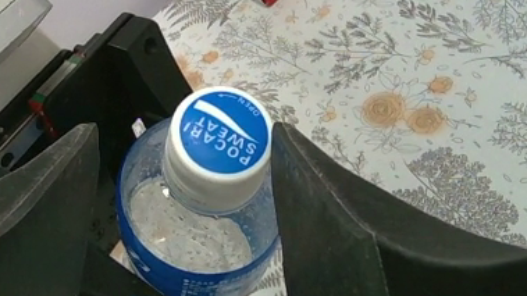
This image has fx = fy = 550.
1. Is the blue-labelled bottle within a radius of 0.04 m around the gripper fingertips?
Yes.
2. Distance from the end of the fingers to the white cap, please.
0.011 m.
